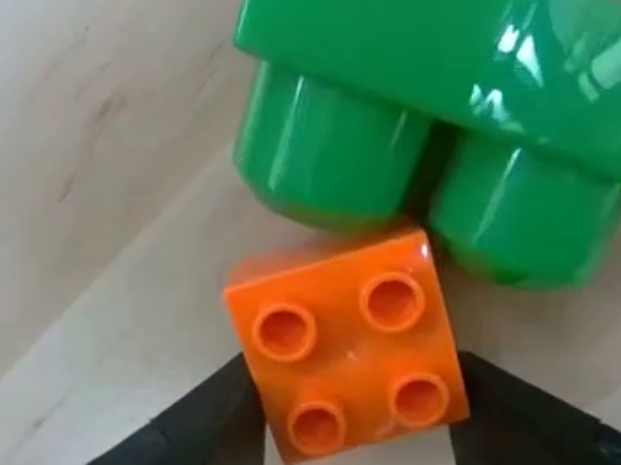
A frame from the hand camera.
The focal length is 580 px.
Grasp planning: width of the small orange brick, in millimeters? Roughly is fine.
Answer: Roughly 31 mm
